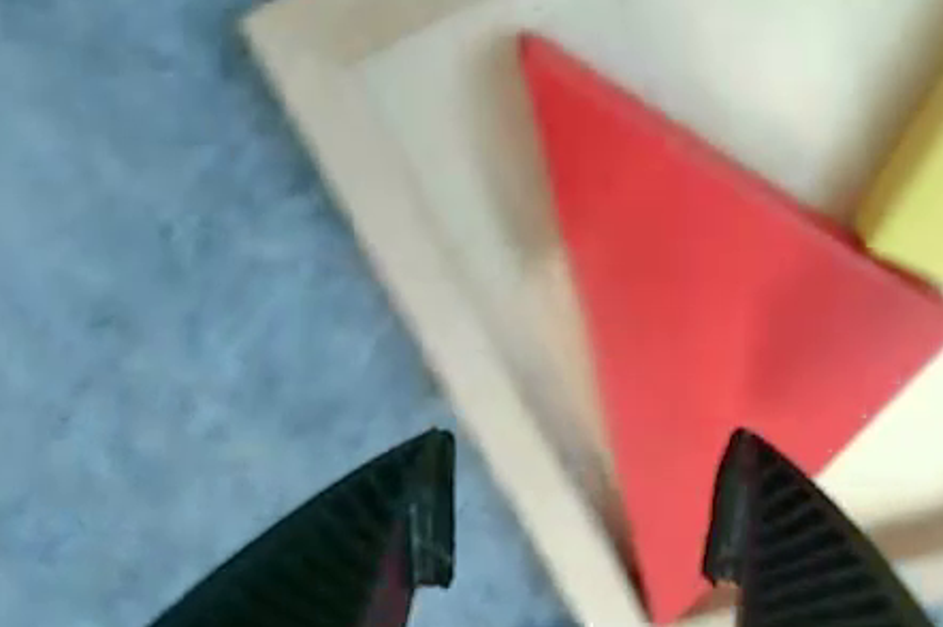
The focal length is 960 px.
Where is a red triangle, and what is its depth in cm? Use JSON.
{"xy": [702, 301], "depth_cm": 12.9}
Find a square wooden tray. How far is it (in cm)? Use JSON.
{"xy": [427, 261], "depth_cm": 13.3}
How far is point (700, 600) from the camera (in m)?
0.155
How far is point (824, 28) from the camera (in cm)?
11.8
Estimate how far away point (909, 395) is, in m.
0.141
